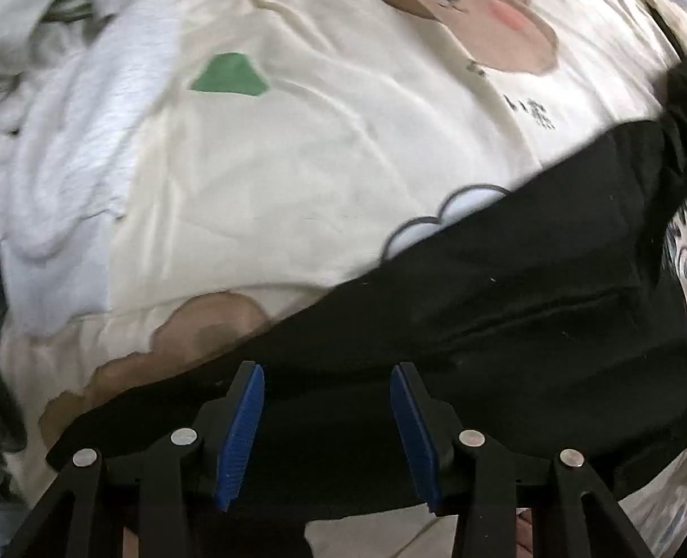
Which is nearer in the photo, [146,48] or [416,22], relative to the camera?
[146,48]

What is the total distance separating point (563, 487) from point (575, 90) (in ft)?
0.992

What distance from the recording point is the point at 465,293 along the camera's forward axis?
0.191m

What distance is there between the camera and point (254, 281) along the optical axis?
0.191 m

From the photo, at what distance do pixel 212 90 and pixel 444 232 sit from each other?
7.16 inches

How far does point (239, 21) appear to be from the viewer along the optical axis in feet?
0.690

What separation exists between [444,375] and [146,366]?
17.9 cm

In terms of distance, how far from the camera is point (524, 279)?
195 millimetres

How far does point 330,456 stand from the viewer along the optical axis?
17.1 cm

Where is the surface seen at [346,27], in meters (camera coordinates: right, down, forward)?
(0.005, -0.189, 0.209)

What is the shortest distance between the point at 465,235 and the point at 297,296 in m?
0.105

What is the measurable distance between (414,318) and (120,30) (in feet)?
0.872

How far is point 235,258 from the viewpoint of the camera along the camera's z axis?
192mm

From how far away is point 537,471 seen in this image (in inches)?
2.52

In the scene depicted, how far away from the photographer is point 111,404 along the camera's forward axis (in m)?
0.169

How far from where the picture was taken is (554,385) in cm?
18.4

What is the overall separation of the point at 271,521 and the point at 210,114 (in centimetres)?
26.4

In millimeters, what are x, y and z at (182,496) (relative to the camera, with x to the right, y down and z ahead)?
(-31, 43, 53)

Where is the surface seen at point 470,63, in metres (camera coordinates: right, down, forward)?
(0.098, -0.162, 0.211)
